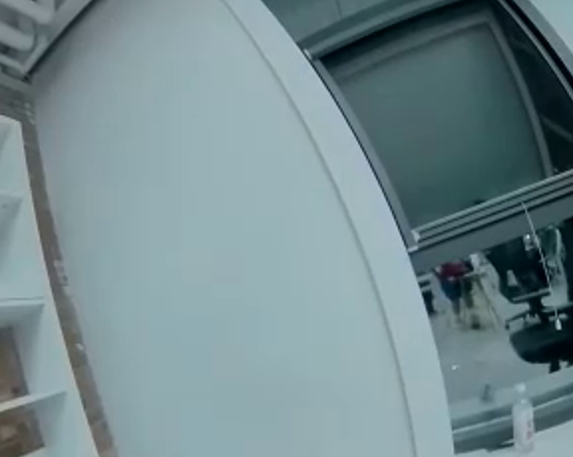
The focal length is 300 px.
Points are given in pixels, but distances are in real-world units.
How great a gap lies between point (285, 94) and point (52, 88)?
112.9 cm

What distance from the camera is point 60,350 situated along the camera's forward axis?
55.7 cm

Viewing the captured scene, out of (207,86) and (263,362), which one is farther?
(207,86)

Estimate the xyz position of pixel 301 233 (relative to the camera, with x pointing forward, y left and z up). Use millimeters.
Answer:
(781, -37, -12)

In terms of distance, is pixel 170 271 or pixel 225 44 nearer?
pixel 170 271

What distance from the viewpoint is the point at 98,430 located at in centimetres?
75.7

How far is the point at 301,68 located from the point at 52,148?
104.4cm

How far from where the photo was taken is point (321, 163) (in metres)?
0.803

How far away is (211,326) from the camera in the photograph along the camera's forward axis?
2.568ft

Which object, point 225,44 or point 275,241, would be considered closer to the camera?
point 275,241

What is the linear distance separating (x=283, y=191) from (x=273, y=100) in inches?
10.43

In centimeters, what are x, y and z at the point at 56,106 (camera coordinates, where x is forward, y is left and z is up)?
(111.4, 96.3, 62.8)

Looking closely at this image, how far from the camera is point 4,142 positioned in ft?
2.334

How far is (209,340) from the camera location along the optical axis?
77.8 cm

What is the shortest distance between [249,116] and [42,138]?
1005 millimetres

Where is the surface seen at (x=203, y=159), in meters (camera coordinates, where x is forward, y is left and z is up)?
(0.878, 0.229, 0.206)

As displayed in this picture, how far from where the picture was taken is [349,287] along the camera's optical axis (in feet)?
2.408

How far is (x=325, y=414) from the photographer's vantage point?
2.238ft

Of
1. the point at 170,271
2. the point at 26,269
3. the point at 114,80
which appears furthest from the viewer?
the point at 114,80

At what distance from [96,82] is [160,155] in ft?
1.737

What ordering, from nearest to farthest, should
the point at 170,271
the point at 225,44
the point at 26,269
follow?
the point at 26,269 → the point at 170,271 → the point at 225,44

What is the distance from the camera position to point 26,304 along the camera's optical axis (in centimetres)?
52.9

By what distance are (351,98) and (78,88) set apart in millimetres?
1075
